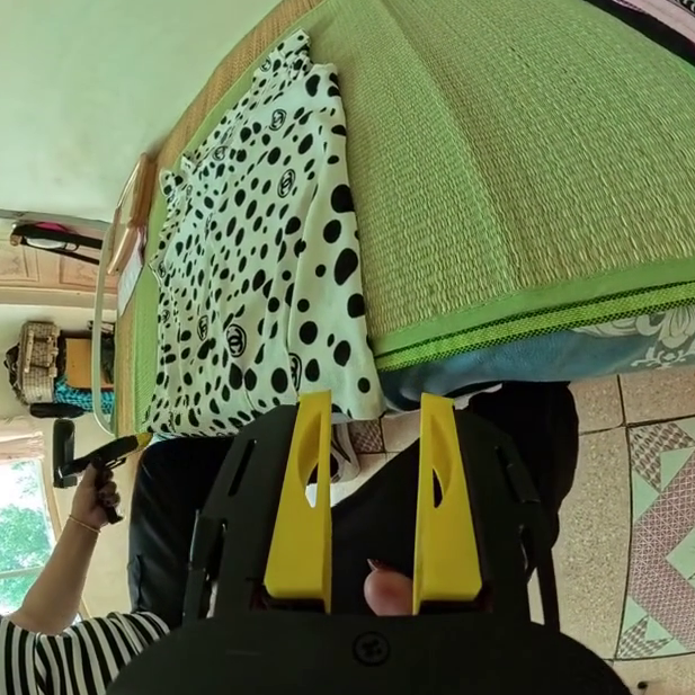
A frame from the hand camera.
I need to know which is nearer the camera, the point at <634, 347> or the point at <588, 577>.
the point at <634, 347>
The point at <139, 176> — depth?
32.9 inches
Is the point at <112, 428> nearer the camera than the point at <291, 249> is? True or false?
false
